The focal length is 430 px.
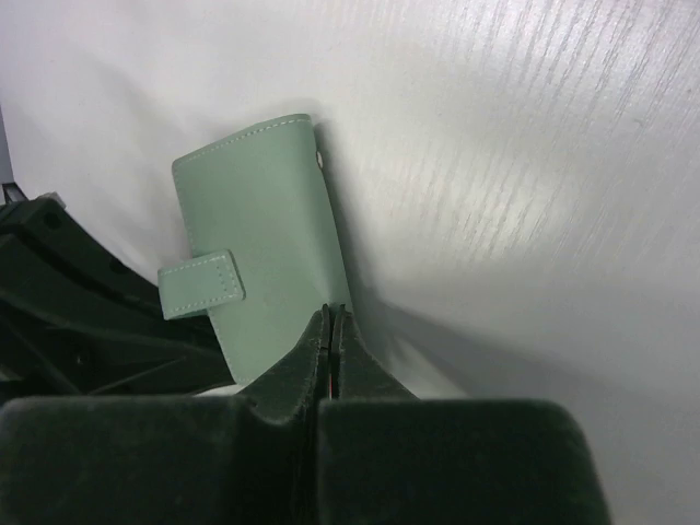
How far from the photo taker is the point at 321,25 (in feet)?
0.48

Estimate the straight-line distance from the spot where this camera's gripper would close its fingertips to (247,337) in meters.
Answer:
0.05

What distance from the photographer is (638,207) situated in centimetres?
9.6

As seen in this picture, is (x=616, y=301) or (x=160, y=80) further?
(x=160, y=80)

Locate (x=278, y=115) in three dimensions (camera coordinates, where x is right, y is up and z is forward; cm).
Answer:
(-3.0, 6.0, 17.1)

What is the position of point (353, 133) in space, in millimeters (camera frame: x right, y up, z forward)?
(0, 45, 147)

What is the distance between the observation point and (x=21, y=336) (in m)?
0.17

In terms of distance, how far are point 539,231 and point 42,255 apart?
0.624 feet

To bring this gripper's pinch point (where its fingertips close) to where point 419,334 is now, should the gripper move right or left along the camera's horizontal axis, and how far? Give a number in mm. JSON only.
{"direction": "right", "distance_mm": 29}

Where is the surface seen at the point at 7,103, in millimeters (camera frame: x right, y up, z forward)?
(-390, 182, 479)

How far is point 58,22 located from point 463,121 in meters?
0.34

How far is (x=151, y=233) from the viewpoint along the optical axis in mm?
285

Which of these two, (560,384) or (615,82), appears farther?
(560,384)

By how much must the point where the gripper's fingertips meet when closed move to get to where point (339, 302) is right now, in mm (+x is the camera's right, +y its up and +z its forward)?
(1, 6, 6)

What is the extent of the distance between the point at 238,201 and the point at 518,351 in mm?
112

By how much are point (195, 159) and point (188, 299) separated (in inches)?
2.29

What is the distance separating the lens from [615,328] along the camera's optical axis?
10.5 centimetres

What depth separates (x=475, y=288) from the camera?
12.9 centimetres

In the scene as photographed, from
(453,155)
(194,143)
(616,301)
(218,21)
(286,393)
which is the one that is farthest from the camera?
(194,143)

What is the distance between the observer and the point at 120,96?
269mm

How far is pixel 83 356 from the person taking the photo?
19.2 centimetres

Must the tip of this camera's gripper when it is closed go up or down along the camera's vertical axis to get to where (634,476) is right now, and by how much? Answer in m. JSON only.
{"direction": "down", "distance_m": 0.035}

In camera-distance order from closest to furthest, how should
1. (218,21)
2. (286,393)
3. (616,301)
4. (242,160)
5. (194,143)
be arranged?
(286,393), (616,301), (242,160), (218,21), (194,143)

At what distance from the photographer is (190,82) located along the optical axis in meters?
0.21
